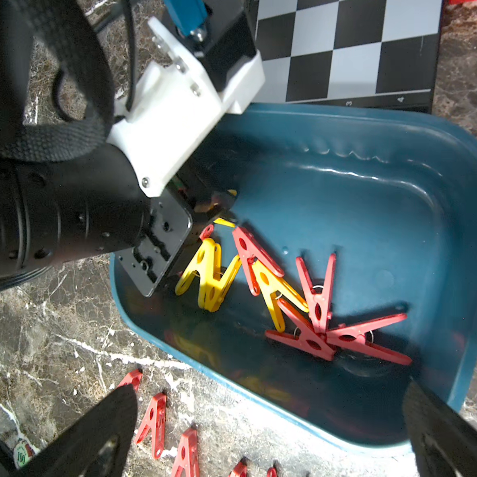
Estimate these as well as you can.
Which horizontal and vertical shift centers the end effector on the checkered board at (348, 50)? I need it in inches. Answer in a sentence.
Answer: Shift it 2.1 inches right and 4.5 inches up.
How far ahead along the tool axis is the red clothespin at (153, 422) from the TCP? I need it in inches. Tell me briefly.
Answer: 4.0 inches.
whats the distance gripper tips -> the yellow clothespin at (270, 283)
I need it in inches. Tell me briefly.
Answer: Estimated at 4.9 inches.
